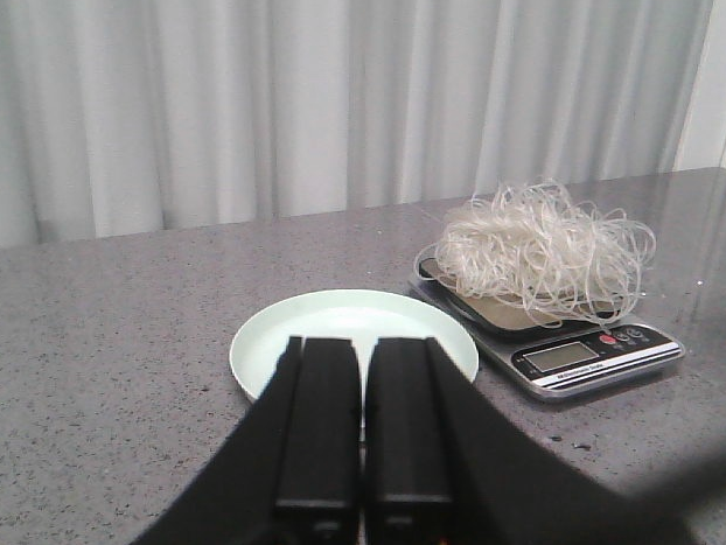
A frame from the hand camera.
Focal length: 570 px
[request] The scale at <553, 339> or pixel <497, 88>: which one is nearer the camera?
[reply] The scale at <553, 339> is closer.
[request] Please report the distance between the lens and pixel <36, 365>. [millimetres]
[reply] It's 438 millimeters away.
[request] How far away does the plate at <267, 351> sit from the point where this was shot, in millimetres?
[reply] It's 453 millimeters away.
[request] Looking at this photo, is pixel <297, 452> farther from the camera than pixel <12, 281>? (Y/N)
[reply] N.
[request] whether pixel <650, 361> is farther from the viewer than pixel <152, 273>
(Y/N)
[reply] N.
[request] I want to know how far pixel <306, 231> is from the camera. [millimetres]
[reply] That's 718 millimeters.
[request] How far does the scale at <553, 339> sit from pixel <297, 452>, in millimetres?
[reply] Around 404 millimeters.
